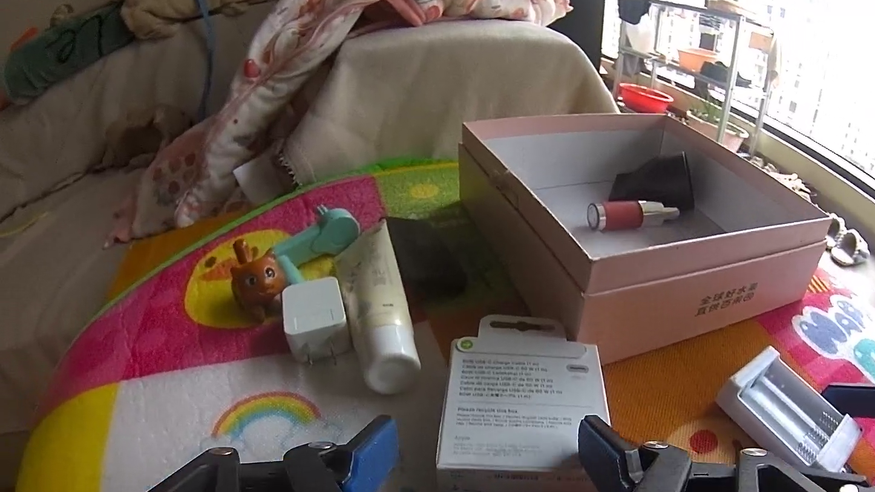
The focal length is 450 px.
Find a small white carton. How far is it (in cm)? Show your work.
Position in the image: (522, 385)
Edge pixels: (445, 401), (608, 415)
Apparent size = sqrt((608 - 445)^2 + (415 - 401)^2) = 164 px
Real size: about 6.6 cm
Depth = focal length * real size / apparent size = 450 * 6.6 / 164 = 18.1 cm
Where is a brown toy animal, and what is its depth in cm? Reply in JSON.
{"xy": [260, 282], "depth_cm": 23.4}
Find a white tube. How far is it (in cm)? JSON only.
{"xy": [378, 314], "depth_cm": 21.8}
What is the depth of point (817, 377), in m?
0.217
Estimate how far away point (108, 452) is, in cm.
16.7
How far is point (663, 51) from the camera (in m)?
2.201
